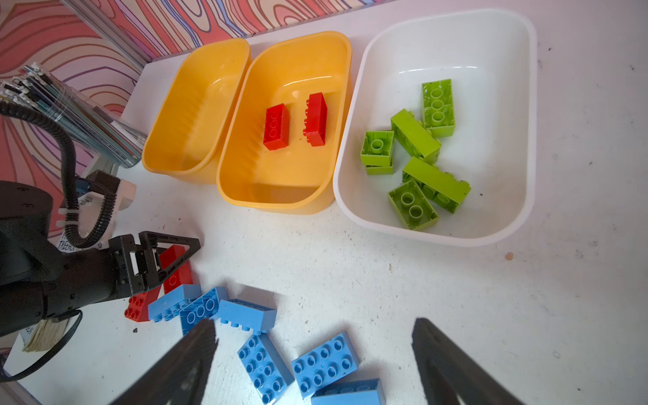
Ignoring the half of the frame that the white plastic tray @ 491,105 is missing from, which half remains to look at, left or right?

Right

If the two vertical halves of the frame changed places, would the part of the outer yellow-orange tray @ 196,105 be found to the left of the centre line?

No

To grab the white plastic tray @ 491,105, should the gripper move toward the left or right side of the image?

Right

